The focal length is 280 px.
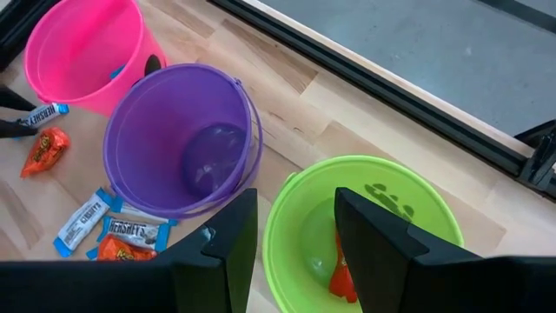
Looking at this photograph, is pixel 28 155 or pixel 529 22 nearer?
pixel 28 155

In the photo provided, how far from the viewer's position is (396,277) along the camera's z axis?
0.066 metres

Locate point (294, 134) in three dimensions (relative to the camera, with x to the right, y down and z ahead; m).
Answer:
(0.024, -0.027, 0.363)

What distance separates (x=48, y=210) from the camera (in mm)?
392

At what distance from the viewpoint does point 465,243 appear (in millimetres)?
299

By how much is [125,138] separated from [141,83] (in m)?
0.058

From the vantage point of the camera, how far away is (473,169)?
12.47 inches

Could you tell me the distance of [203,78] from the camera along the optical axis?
284 millimetres

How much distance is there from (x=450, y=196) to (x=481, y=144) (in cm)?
6.6

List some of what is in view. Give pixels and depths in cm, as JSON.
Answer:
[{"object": "orange candy", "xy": [341, 277], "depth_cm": 29.9}]

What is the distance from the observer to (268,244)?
0.728 ft

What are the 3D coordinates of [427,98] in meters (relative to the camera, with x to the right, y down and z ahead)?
(0.181, -0.068, 0.337)

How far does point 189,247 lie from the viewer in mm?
62

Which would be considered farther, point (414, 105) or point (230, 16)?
point (230, 16)

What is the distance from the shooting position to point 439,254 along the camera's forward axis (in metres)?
0.061

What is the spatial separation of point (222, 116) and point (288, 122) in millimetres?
84

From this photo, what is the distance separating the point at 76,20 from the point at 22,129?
180 millimetres

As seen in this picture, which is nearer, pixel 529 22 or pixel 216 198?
pixel 216 198
